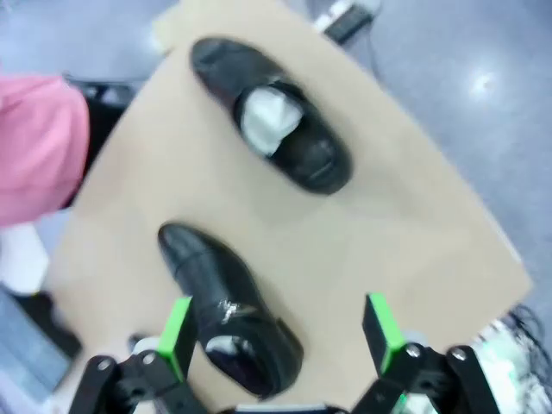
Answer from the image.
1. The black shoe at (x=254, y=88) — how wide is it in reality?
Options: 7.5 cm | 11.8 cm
7.5 cm
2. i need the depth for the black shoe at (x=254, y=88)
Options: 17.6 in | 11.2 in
11.2 in
